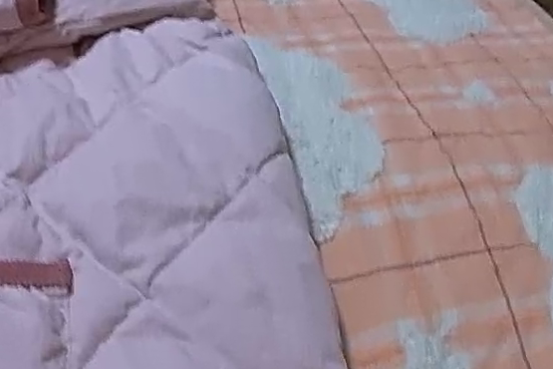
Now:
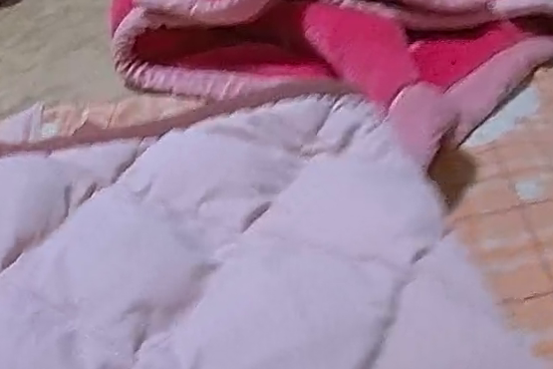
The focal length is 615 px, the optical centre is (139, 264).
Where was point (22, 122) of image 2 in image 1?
out of view
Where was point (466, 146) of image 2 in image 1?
out of view
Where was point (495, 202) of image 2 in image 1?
out of view
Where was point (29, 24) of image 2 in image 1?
out of view
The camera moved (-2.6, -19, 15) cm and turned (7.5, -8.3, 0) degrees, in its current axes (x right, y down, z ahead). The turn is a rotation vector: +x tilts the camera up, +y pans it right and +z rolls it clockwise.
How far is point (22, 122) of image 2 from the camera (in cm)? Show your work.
In image 1: out of view, so can't triangulate
Estimated depth ~ 48.8 cm
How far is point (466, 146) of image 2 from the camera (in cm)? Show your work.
In image 1: out of view, so can't triangulate
Estimated depth ~ 40.7 cm
